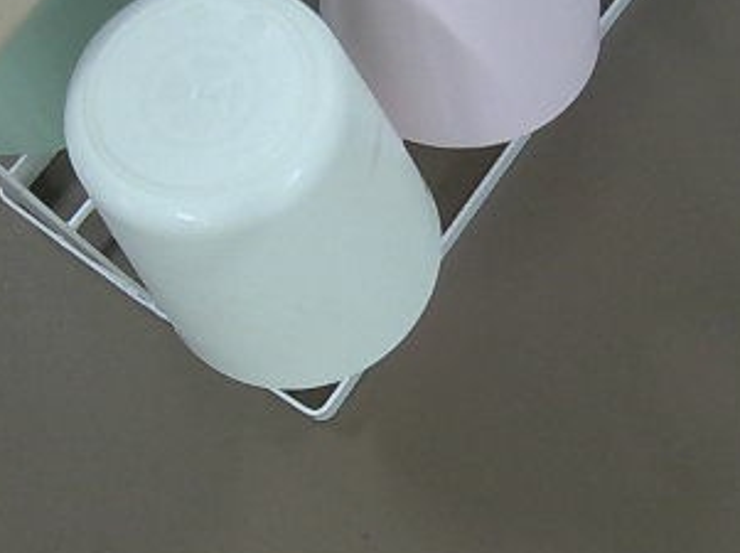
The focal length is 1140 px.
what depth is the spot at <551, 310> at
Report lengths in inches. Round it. roughly 15 in
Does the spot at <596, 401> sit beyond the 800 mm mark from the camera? nope
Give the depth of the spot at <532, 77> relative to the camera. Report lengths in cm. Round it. roughly 28 cm
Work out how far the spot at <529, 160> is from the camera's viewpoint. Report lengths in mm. roughly 383 mm
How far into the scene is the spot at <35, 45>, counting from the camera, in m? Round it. roughly 0.27 m
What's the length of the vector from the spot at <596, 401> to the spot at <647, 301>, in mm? roughly 38 mm
